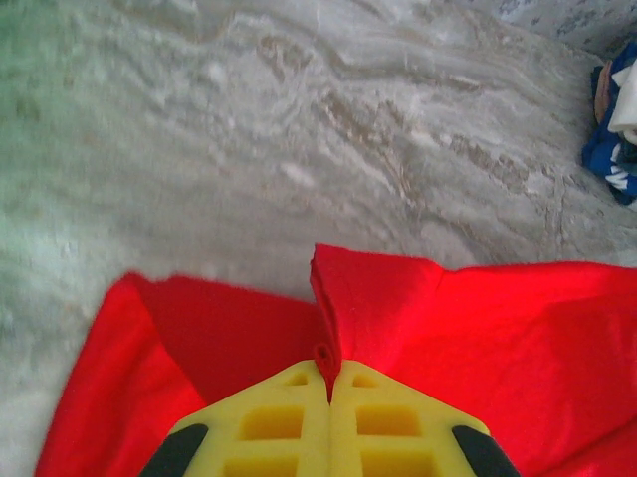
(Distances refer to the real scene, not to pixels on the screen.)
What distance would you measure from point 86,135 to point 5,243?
0.296ft

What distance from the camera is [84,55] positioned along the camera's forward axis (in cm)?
29.0

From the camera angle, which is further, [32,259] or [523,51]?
[523,51]

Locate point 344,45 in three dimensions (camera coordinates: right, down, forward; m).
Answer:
(0.022, -0.199, 0.398)

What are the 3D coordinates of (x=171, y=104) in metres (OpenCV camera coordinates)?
(-0.121, -0.107, 0.310)

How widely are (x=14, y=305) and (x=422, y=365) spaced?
0.308 m

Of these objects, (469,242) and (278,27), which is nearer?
(278,27)

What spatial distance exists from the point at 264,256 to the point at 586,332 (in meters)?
0.366

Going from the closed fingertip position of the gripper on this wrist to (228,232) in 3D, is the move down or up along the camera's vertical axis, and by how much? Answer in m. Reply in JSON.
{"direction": "up", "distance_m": 0.041}

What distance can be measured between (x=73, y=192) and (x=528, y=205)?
1.511ft

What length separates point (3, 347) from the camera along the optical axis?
0.235 meters

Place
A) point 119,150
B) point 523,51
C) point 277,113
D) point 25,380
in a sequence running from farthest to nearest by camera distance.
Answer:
point 523,51 > point 277,113 > point 119,150 > point 25,380

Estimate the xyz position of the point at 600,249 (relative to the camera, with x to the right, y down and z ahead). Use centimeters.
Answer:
(36.2, 1.4, 50.4)

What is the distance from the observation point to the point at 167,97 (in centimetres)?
31.0

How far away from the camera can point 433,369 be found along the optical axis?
34.7cm

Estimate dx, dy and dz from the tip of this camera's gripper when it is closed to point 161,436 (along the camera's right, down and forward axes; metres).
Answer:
(-0.106, 0.093, 0.157)

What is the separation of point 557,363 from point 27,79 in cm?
52.7

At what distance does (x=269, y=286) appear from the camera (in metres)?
0.311

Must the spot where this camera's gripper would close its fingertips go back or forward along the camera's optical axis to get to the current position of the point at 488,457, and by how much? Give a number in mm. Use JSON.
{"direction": "back", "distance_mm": 38}

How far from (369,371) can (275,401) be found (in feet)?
0.073

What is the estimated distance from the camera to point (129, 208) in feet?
0.922

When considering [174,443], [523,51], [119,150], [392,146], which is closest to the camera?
[174,443]

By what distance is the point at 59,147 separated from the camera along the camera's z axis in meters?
0.270

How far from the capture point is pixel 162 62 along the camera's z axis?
1.031 ft

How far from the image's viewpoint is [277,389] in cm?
7.6

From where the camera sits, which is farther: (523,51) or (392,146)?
(523,51)

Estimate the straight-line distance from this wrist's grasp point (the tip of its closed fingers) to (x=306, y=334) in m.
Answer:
0.204
